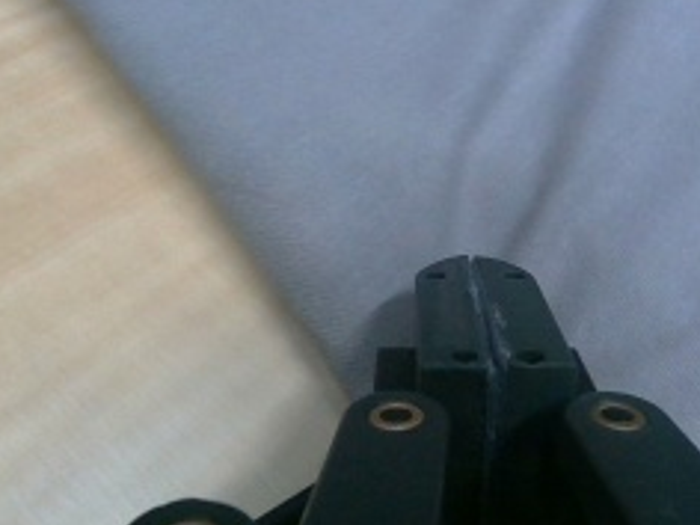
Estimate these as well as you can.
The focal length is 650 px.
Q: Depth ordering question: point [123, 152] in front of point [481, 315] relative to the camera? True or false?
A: false
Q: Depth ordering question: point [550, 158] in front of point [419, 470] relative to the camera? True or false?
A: false
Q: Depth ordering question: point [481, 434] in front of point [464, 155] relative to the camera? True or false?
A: true
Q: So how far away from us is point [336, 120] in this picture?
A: 13.2 cm
